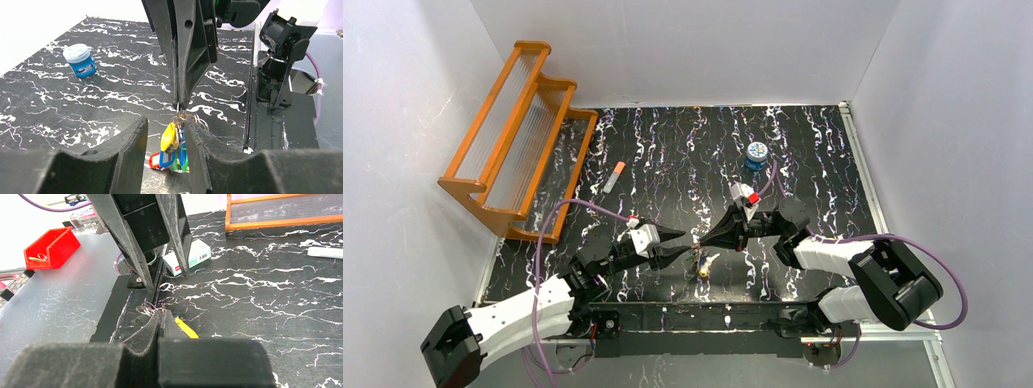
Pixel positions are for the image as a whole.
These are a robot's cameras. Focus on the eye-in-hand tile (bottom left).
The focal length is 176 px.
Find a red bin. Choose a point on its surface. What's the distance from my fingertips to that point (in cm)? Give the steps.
Where the fingertips would meet: at (162, 313), depth ≈ 14.9 cm
Red bin: at (50, 247), depth ≈ 58.2 cm
Forward = object depth − fingertip depth = 58.2 − 14.9 = 43.3 cm
Right of the fingertips ≈ -39.8 cm
Down from the fingertips ≈ -17.1 cm
Total distance = √(forward² + right² + down²) = √(43.3² + (-39.8)² + (-17.1)²) = 61.2 cm
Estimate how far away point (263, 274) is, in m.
0.38
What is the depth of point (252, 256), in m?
0.43
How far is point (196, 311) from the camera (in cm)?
35.6
